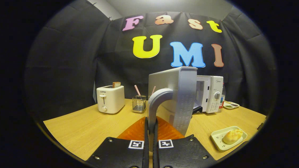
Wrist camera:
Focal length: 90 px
Where along the depth axis is the spot at <145, 141>, counting from the camera? Tell me briefly.
2.7 inches.

Relative to the camera, is the microwave at <209, 93> farther off than the tabletop at <85, 127>? True or false?
true

Depth reading at the spot at <130, 57>? Tell me briefly.
Its depth is about 31.7 inches.

